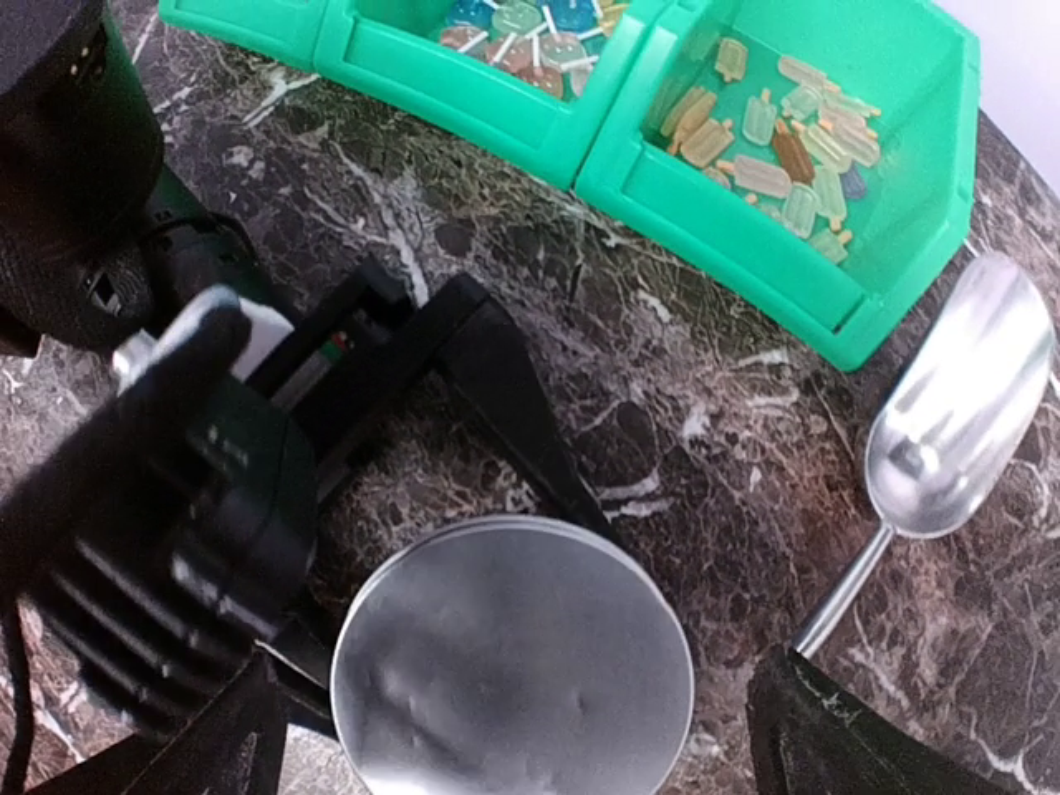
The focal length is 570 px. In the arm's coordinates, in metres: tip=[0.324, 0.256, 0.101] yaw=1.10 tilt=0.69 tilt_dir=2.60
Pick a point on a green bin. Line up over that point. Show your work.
Green bin: at (896, 53)
Where the gripper would land: (512, 664)
Error right in the picture ~ 0.192 m
Error up in the picture ~ 0.240 m
Picture right, in the arm's axes = (cos(yaw), sin(yaw)) = (cos(1.10), sin(1.10)) = (0.454, 0.891)
Picture up, in the arm's axes = (-sin(yaw), cos(yaw)) = (-0.891, 0.454)
Move = error right * picture right + error up * picture up = 0.192 * (0.454, 0.891) + 0.240 * (-0.891, 0.454) = (-0.127, 0.280) m
Target = tip + move = (0.324, 0.256) + (-0.127, 0.280) = (0.197, 0.536) m
Length of the move = sqrt((-0.127)**2 + 0.280**2) = 0.307 m
Lined up already (within 0.02 m)? 0.307 >= 0.02, so no
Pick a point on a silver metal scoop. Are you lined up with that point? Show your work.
Silver metal scoop: at (951, 426)
Where the gripper would land: (512, 664)
Error right in the picture ~ 0.168 m
Error up in the picture ~ 0.058 m
Picture right, in the arm's axes = (cos(yaw), sin(yaw)) = (cos(1.10), sin(1.10)) = (0.454, 0.891)
Picture up, in the arm's axes = (-sin(yaw), cos(yaw)) = (-0.891, 0.454)
Move = error right * picture right + error up * picture up = 0.168 * (0.454, 0.891) + 0.058 * (-0.891, 0.454) = (0.025, 0.176) m
Target = tip + move = (0.324, 0.256) + (0.025, 0.176) = (0.349, 0.432) m
Length of the move = sqrt(0.025**2 + 0.176**2) = 0.178 m
Lined up (within 0.02 m)? 0.178 >= 0.02, so no
